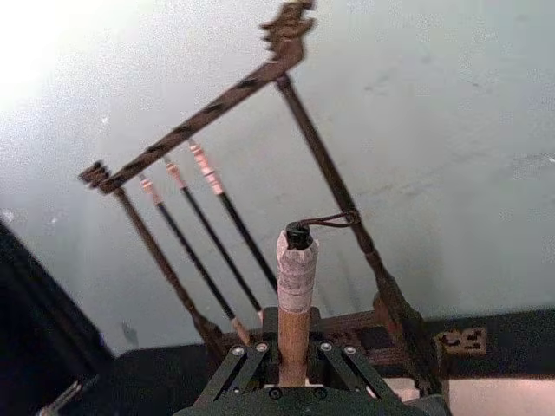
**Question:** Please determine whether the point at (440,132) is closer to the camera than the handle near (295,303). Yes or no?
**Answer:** no

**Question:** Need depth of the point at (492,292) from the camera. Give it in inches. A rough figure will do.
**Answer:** 15 in.

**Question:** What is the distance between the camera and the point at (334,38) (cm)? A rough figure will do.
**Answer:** Close to 33 cm.

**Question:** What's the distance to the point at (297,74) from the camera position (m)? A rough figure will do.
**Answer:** About 0.37 m.

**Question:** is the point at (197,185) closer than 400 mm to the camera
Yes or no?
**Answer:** no

